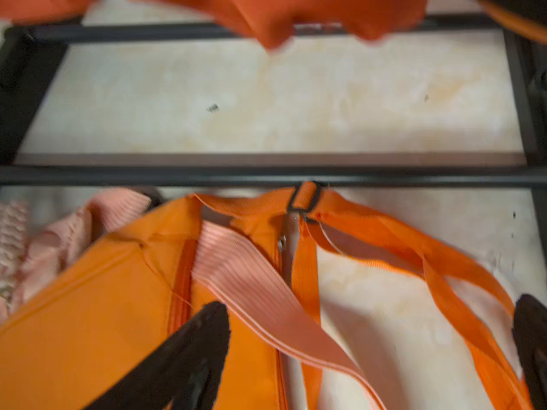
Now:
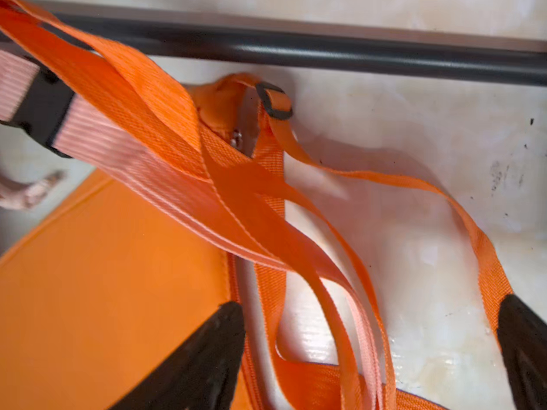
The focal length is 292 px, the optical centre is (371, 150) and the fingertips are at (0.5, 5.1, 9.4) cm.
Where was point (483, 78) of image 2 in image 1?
[470, 185]
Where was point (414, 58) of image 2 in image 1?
[416, 176]
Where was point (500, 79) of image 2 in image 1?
[482, 186]
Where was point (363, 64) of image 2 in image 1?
[379, 183]
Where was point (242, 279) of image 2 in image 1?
[288, 375]
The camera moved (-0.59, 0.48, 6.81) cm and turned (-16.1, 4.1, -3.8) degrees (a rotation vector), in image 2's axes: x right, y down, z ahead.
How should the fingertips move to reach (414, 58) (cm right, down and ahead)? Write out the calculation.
Match in image 1: (416, 176)
Lens distortion: small, but non-square pixels can throw off triangulation
Depth ≈ 17.1 cm
Right of the camera ≈ 2.5 cm
Down from the camera ≈ -5.0 cm
From the fingertips = (right, down, depth) − fingertips = (2.5, -5.0, 17.1) − (0.5, 5.1, 9.4) = (2.0, -10.1, 7.7) cm
Between the fingers? no
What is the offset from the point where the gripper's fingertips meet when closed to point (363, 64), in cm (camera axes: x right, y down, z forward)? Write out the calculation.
Match in image 1: (379, 183)
Lens distortion: small, but non-square pixels can throw off triangulation
Depth ≈ 17.3 cm
Right of the camera ≈ -0.5 cm
Down from the camera ≈ -4.7 cm
From the fingertips = (right, down, depth) − fingertips = (-0.5, -4.7, 17.3) − (0.5, 5.1, 9.4) = (-1.0, -9.8, 7.9) cm
Between the fingers? no
